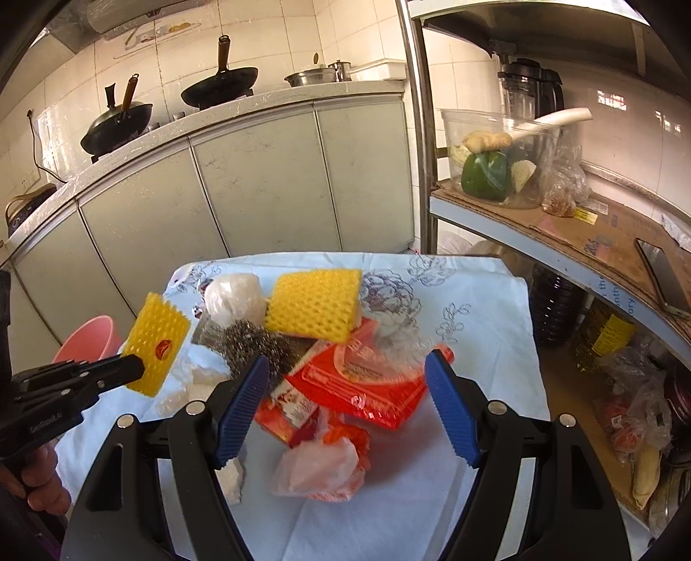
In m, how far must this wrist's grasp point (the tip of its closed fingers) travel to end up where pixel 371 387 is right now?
0.034

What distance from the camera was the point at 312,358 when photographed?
0.186 m

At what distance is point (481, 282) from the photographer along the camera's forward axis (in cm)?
26.7

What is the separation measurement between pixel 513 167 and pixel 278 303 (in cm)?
40.6

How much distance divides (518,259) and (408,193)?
625 mm

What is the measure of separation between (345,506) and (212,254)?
0.785 metres

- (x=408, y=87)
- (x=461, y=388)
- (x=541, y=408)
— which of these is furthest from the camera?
(x=408, y=87)

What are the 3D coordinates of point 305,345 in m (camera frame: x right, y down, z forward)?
(-0.036, 0.054, 0.228)

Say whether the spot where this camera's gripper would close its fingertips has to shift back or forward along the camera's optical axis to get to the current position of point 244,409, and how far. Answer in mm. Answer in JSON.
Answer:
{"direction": "back", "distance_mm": 46}

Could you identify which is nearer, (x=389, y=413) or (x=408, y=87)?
(x=389, y=413)

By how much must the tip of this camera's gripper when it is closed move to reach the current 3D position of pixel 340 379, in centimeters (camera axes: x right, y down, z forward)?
(-0.5, 2.3, 3.2)

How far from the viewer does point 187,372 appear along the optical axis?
247 millimetres

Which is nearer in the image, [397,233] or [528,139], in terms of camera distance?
[528,139]

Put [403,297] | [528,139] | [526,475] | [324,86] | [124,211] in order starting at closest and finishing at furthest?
[526,475]
[403,297]
[528,139]
[124,211]
[324,86]

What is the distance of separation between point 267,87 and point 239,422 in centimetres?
142.9

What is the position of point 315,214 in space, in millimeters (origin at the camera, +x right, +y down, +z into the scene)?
(-108, -241, 884)

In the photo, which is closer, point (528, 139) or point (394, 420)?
point (394, 420)

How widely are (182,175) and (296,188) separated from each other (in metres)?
0.368

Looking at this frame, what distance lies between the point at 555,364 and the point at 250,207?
0.982m

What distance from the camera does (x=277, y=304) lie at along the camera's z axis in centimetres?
21.7

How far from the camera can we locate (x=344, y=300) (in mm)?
188

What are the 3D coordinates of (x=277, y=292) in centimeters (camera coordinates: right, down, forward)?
(-6.0, 0.6, 22.6)

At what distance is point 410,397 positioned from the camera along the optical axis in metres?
0.144

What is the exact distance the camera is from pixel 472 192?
0.388m

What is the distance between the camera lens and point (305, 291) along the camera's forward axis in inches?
8.26

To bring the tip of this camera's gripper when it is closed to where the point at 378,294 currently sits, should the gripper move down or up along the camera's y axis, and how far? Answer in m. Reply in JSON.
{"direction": "up", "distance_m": 0.026}

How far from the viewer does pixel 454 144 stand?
40.1 centimetres
